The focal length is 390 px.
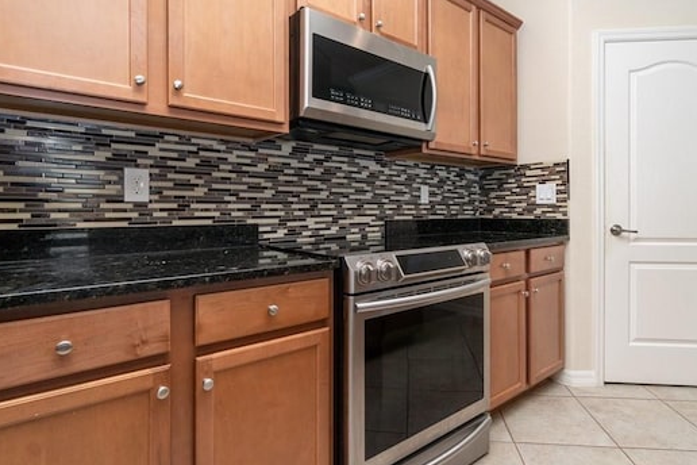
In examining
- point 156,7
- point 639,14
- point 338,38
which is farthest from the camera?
point 639,14

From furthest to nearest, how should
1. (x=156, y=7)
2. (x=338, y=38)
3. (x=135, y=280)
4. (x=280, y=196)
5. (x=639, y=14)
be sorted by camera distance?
1. (x=639, y=14)
2. (x=280, y=196)
3. (x=338, y=38)
4. (x=156, y=7)
5. (x=135, y=280)

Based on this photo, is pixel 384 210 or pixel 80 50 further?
pixel 384 210

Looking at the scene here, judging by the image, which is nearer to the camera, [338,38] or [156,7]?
[156,7]

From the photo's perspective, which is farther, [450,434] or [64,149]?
[450,434]

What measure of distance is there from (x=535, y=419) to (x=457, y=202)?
1.37 m

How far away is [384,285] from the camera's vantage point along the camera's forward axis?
4.36 feet

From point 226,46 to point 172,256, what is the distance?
0.75 metres

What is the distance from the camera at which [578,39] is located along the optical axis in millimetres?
2261

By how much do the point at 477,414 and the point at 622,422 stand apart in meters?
0.85

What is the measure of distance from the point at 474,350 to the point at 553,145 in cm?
148

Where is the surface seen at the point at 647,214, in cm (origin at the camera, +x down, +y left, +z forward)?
(-11, -184, 223)

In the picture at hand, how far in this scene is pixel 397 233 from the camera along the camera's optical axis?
7.49ft

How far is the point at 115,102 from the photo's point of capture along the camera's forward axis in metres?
1.17

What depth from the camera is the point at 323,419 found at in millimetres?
1265

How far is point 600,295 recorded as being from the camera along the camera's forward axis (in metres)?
2.30

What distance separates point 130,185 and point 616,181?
259 cm

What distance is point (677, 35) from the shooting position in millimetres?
2143

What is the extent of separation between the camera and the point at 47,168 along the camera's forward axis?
4.33 ft

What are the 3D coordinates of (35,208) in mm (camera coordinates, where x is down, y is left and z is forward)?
(-80, 990, 1302)

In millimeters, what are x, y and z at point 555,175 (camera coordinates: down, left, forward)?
(-369, -1332, 2359)

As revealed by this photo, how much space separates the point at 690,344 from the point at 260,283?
2636 millimetres

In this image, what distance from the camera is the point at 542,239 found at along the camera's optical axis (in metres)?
2.12
